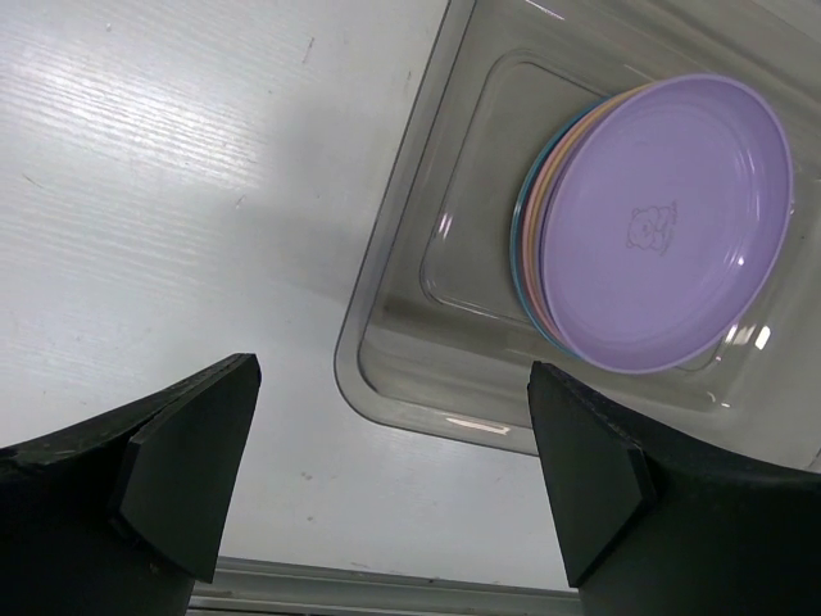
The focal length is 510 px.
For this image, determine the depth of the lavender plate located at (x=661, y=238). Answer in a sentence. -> It's roughly 35.5 cm from the lens.
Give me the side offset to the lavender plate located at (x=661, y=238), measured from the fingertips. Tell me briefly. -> About 18.2 cm right.
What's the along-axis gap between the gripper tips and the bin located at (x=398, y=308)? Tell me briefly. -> 15.5 cm from the fingertips.
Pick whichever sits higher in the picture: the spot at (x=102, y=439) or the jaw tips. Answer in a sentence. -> In the picture, the jaw tips appear higher than the spot at (x=102, y=439).
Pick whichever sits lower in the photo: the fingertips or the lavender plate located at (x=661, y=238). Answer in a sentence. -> The fingertips are lower in the photo.
